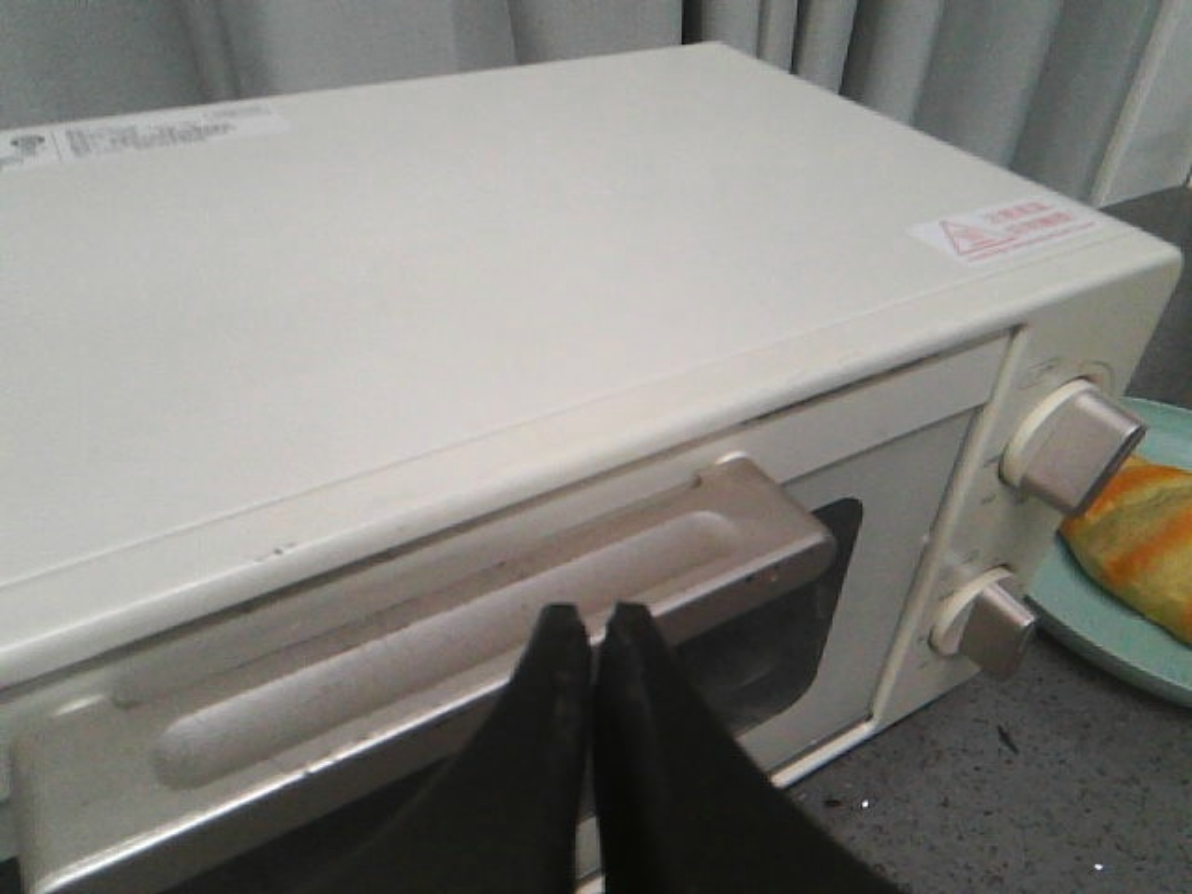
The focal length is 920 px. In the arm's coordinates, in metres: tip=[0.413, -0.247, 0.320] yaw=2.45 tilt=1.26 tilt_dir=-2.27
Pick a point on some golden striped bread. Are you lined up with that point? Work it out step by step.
Golden striped bread: pixel (1131, 541)
Spot straight below the gripper: (592, 690)
Offset right in the picture: about 0.242 m
Offset up in the picture: about 0.205 m
Picture right, in the arm's axes = (cos(yaw), sin(yaw)) = (cos(2.45), sin(2.45)) = (-0.770, 0.638)
Picture up, in the arm's axes = (-sin(yaw), cos(yaw)) = (-0.638, -0.770)
Move = offset right * picture right + offset up * picture up = 0.242 * (-0.770, 0.638) + 0.205 * (-0.638, -0.770) = (-0.317, -0.003) m
Goal = tip + move = (0.413, -0.247) + (-0.317, -0.003) = (0.096, -0.250) m
Length of the move = sqrt((-0.317)^2 + (-0.003)^2) = 0.317 m
Lined up (within 0.02 m)? 0.317 >= 0.02, so no
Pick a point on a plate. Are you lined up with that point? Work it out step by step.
Plate: pixel (1086, 619)
Spot straight below the gripper: (592, 690)
Offset right in the picture: about 0.222 m
Offset up in the picture: about 0.182 m
Picture right, in the arm's axes = (cos(yaw), sin(yaw)) = (cos(2.45), sin(2.45)) = (-0.770, 0.638)
Picture up, in the arm's axes = (-sin(yaw), cos(yaw)) = (-0.638, -0.770)
Move = offset right * picture right + offset up * picture up = 0.222 * (-0.770, 0.638) + 0.182 * (-0.638, -0.770) = (-0.287, 0.001) m
Goal = tip + move = (0.413, -0.247) + (-0.287, 0.001) = (0.126, -0.246) m
Length of the move = sqrt((-0.287)^2 + 0.001^2) = 0.287 m
Lined up (within 0.02 m)? 0.287 >= 0.02, so no
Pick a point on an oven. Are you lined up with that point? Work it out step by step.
Oven: pixel (392, 367)
Spot straight below the gripper: (592, 690)
Offset right in the picture: about -0.039 m
Offset up in the picture: about 0.070 m
Picture right, in the arm's axes = (cos(yaw), sin(yaw)) = (cos(2.45), sin(2.45)) = (-0.770, 0.638)
Picture up, in the arm's axes = (-sin(yaw), cos(yaw)) = (-0.638, -0.770)
Move = offset right * picture right + offset up * picture up = -0.039 * (-0.770, 0.638) + 0.070 * (-0.638, -0.770) = (-0.015, -0.079) m
Goal = tip + move = (0.413, -0.247) + (-0.015, -0.079) = (0.398, -0.326) m
Length of the move = sqrt((-0.015)^2 + (-0.079)^2) = 0.080 m
Lined up (within 0.02 m)? 0.080 >= 0.02, so no
